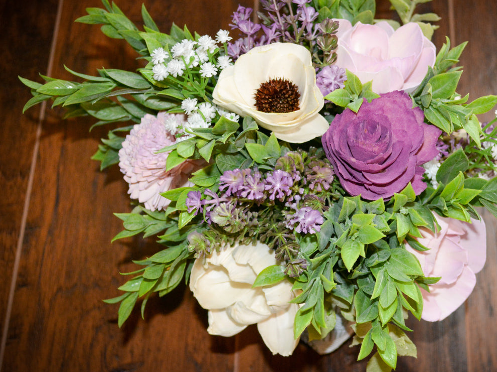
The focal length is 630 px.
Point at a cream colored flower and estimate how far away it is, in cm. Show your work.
Position in the image: (278, 95)
Edges: (229, 67), (328, 123)
Span in pixels = sqrt((328 - 229)^2 + (123 - 67)^2) = 114 px
Physical span: about 7.2 cm
Distance from the camera = focal length * physical span / span in pixels = 630 * 7.2 / 114 = 39.8 cm
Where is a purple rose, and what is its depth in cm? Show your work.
Position in the image: (382, 147)
Edges: (333, 166), (432, 125)
Span in pixels = sqrt((432 - 333)^2 + (166 - 125)^2) = 107 px
Physical span: about 6.5 cm
Distance from the camera = focal length * physical span / span in pixels = 630 * 6.5 / 107 = 38.3 cm
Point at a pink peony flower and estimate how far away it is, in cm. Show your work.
Position in the image: (450, 264)
Edges: (434, 321), (462, 221)
Span in pixels = sqrt((462 - 434)^2 + (321 - 221)^2) = 104 px
Physical span: about 7.2 cm
Distance from the camera = focal length * physical span / span in pixels = 630 * 7.2 / 104 = 43.6 cm
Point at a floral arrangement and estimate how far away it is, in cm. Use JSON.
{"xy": [313, 160], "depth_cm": 40.0}
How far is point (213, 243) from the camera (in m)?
0.41
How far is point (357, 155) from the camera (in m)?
0.38
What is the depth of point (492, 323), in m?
0.59
